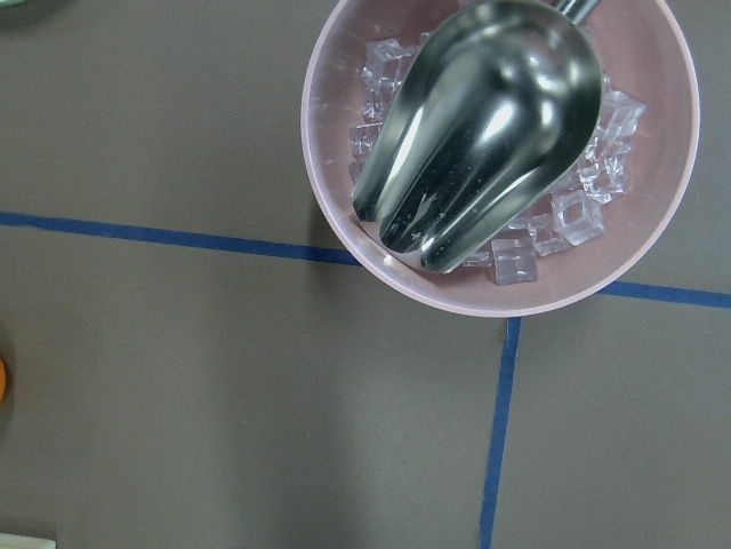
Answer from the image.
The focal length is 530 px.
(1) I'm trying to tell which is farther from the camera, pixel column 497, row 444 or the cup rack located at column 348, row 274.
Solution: I can't spot any cup rack.
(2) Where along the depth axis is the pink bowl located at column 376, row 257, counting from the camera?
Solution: Roughly 0.290 m
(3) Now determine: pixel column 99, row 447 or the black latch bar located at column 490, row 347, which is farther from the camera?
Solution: I can't find the black latch bar in this picture.
